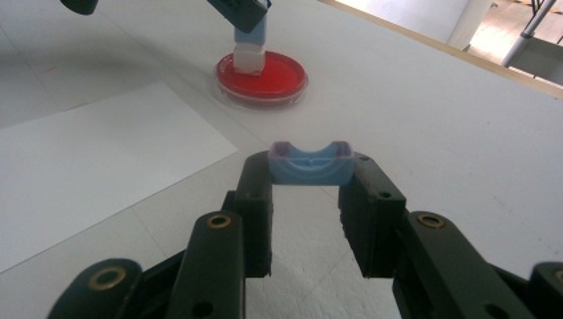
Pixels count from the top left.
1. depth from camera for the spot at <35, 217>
The camera's distance to the spot at <35, 217> comes out to 0.143 m.
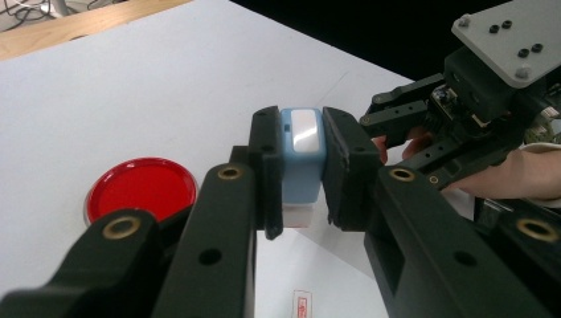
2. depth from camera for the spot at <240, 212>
The camera's distance to the spot at <240, 212> comes out to 0.064 m.
